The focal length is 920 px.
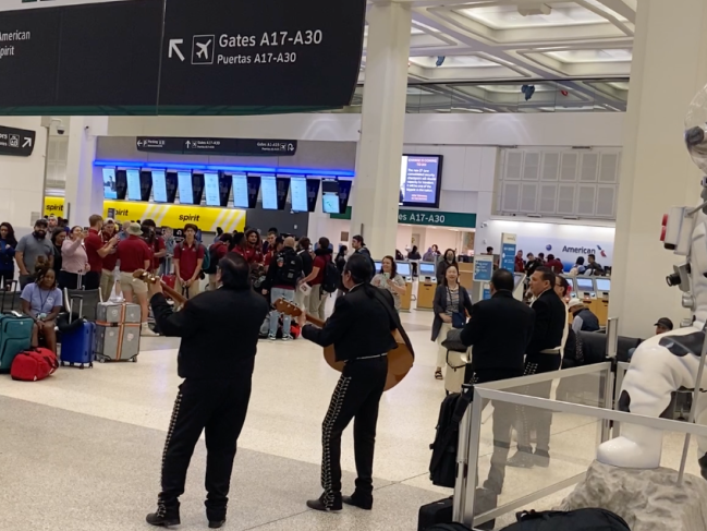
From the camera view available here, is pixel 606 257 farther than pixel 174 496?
Yes

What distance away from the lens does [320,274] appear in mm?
15597

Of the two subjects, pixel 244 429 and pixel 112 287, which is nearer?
pixel 244 429

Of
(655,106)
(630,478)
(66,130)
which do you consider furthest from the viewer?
(66,130)

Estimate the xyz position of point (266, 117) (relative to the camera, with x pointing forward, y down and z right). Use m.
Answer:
(29.84, -4.81, -2.82)

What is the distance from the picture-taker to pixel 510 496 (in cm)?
508

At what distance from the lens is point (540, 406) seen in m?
4.64

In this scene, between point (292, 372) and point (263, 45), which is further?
point (292, 372)

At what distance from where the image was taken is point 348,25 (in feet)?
20.6

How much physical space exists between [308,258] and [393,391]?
17.4ft

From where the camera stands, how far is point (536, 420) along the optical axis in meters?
4.72

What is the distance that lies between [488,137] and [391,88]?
9210 mm

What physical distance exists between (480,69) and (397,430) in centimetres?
2203

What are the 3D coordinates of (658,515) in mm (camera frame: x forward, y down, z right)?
(4524, 1241, 1517)

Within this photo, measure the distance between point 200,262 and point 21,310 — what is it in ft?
18.0

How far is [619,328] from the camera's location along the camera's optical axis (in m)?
9.79

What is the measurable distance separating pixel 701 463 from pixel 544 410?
89 centimetres

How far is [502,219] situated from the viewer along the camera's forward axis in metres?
29.1

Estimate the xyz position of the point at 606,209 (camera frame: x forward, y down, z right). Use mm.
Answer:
(27359, -1672, 7603)

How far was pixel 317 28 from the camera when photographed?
6.39 m

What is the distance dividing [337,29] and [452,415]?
282 cm

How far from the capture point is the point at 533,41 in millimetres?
22994

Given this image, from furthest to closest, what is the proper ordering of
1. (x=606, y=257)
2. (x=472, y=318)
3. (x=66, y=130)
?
1. (x=66, y=130)
2. (x=606, y=257)
3. (x=472, y=318)
